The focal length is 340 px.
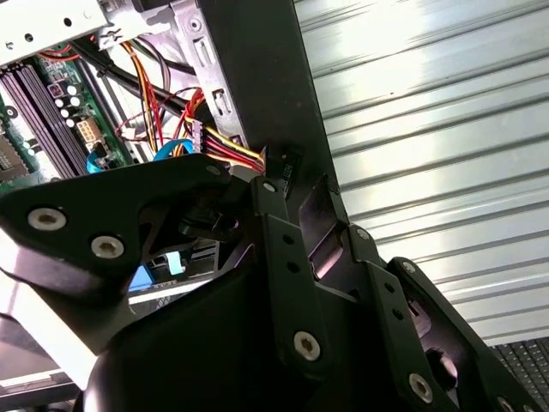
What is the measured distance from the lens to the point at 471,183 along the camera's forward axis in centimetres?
35.5

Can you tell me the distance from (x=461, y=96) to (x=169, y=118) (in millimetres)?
273

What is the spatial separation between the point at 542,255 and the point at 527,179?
11.0 cm

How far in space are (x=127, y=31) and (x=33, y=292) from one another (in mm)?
231

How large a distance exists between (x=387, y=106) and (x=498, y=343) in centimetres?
38.1

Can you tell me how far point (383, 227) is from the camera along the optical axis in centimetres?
38.5

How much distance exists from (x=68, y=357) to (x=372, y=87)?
312 mm

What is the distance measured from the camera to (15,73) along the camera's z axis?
0.29 meters

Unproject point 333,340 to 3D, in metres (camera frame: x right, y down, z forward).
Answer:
(0.014, 0.031, 0.078)

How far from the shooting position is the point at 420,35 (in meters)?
0.29

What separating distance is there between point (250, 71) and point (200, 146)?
0.04 m

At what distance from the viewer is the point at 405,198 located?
367 mm

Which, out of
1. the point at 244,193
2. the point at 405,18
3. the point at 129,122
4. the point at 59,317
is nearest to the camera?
the point at 59,317

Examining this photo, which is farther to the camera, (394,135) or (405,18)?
(394,135)

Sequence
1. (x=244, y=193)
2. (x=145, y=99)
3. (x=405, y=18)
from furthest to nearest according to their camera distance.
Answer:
(x=405, y=18)
(x=145, y=99)
(x=244, y=193)

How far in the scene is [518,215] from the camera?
0.37 metres

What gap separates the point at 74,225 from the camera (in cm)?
7.1

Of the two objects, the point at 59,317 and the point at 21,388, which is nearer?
the point at 59,317

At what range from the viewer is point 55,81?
297mm

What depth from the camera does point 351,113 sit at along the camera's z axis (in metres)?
0.32

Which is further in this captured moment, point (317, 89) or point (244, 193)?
point (317, 89)

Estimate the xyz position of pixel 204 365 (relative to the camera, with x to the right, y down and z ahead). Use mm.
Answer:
(-13, 29, 62)

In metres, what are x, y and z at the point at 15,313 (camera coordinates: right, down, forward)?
(-0.053, 0.022, 0.069)
